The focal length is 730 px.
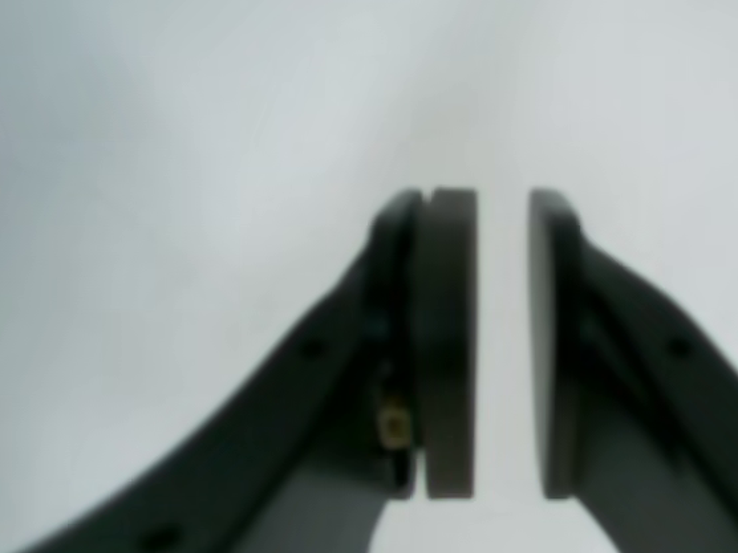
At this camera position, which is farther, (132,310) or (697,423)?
(132,310)

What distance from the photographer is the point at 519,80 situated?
10.29 inches

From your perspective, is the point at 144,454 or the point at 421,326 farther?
the point at 144,454

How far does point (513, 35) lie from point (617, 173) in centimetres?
6.4

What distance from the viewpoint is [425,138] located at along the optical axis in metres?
0.252

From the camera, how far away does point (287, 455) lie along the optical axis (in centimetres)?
7.0

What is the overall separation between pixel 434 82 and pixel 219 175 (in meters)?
0.080

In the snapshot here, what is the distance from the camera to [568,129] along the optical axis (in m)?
0.262

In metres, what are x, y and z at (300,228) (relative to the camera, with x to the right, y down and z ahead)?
(-0.020, -0.015, 0.240)

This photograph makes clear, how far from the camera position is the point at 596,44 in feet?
0.882

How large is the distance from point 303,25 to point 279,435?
0.205 m

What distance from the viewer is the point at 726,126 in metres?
0.273

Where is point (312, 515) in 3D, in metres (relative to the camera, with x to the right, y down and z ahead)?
(-0.005, 0.024, 0.074)

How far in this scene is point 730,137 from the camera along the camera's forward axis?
0.273 m

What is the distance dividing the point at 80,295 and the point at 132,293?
13 mm

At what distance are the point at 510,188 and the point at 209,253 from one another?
10.3 cm

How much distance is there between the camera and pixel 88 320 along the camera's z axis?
0.739 feet

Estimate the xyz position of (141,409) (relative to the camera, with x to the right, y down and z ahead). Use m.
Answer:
(-0.063, 0.038, 0.223)

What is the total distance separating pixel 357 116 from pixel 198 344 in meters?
0.090

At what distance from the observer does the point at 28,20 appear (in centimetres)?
23.8

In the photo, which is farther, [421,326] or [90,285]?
[90,285]
